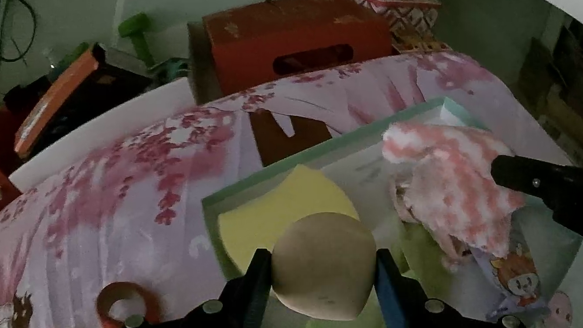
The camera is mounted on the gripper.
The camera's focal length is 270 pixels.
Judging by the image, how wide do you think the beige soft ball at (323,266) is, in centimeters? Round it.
5

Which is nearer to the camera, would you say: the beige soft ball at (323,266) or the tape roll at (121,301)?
beige soft ball

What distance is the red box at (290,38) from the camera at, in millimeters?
389

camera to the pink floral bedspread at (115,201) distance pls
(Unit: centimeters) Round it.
24

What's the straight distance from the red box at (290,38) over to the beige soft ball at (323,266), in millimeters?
394

